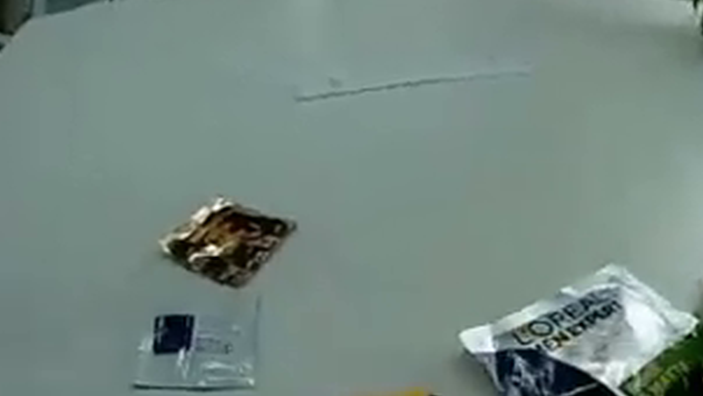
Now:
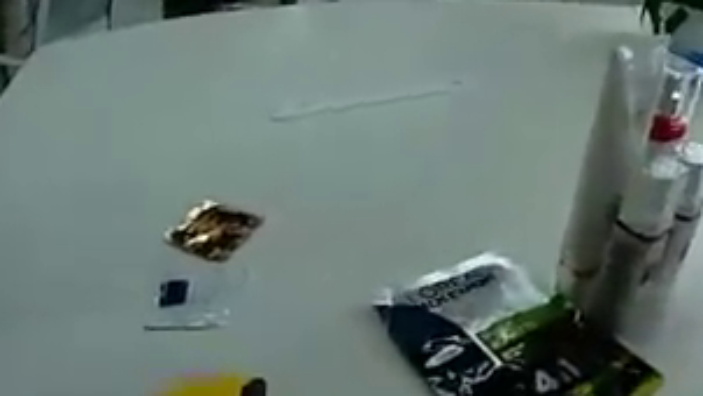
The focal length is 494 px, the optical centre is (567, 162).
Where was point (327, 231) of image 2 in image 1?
[383, 243]
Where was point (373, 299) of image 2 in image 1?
[468, 343]
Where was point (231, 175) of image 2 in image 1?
[247, 167]
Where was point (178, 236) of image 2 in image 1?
[178, 247]
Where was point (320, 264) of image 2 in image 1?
[379, 290]
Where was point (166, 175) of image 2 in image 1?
[164, 164]
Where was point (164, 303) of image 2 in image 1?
[159, 350]
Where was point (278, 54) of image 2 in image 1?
[300, 27]
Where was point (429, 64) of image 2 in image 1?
[475, 42]
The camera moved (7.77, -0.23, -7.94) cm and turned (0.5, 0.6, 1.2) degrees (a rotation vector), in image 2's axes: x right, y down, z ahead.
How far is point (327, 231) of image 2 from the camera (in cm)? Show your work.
In image 1: (383, 243)
Lens distortion: too large to triangulate
Depth by eye ~ 34.5 cm
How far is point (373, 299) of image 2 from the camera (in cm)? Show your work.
In image 1: (468, 343)
Lens distortion: too large to triangulate
Depth by eye ~ 29.4 cm
